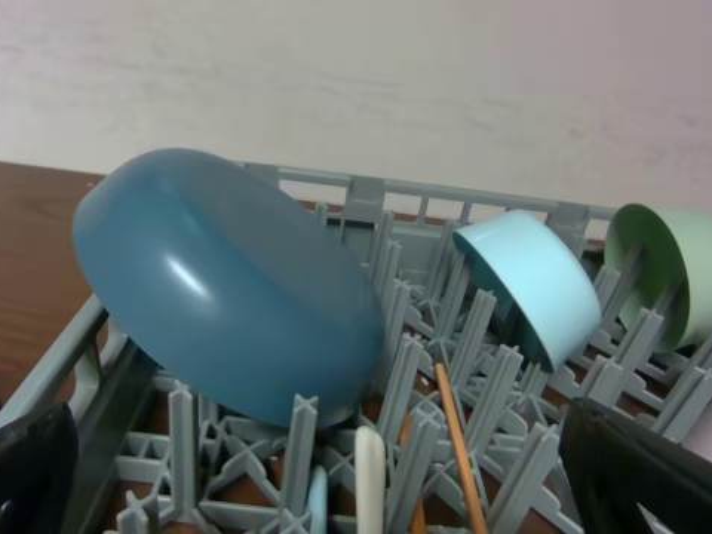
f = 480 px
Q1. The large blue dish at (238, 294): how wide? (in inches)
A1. Just about 6.8 in.

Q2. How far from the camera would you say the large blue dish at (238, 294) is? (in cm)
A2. Around 21.1 cm.

